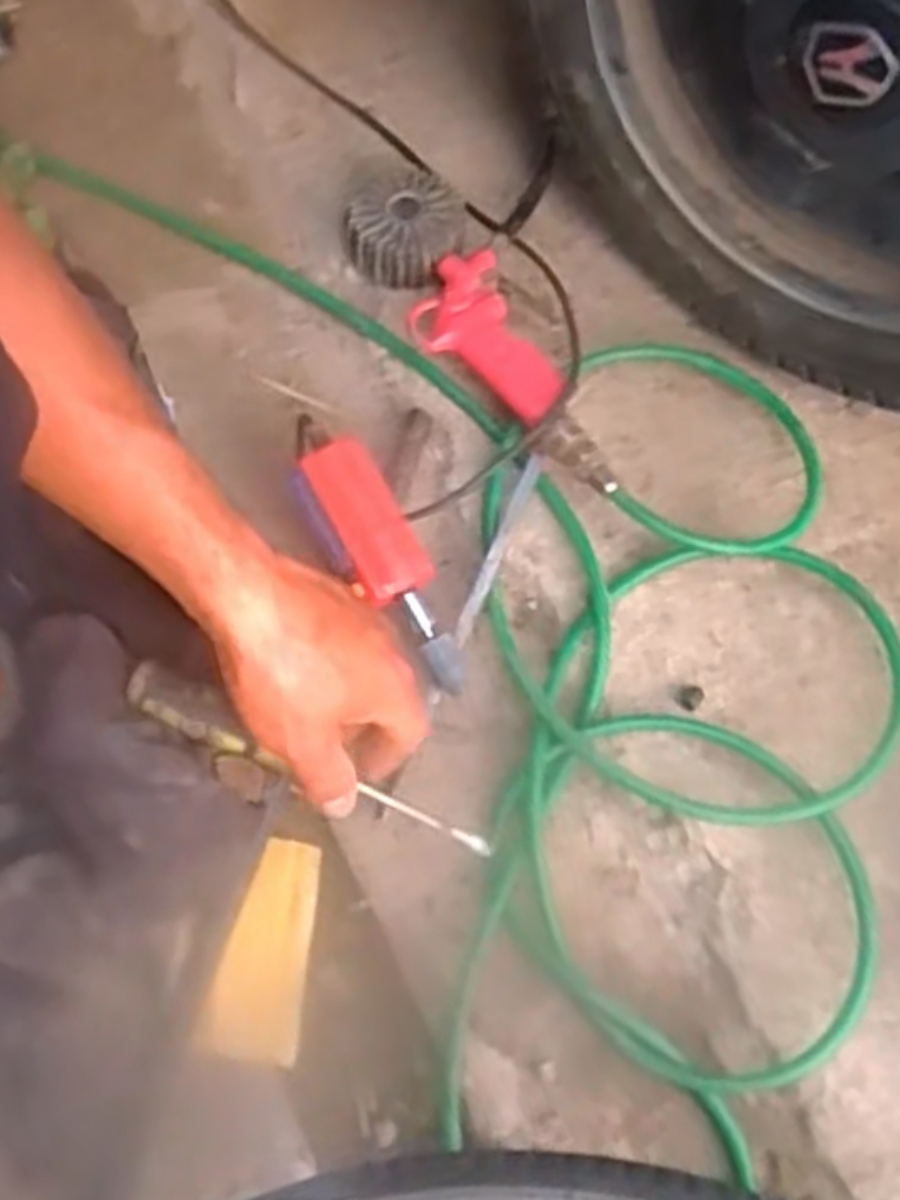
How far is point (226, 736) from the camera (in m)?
0.58
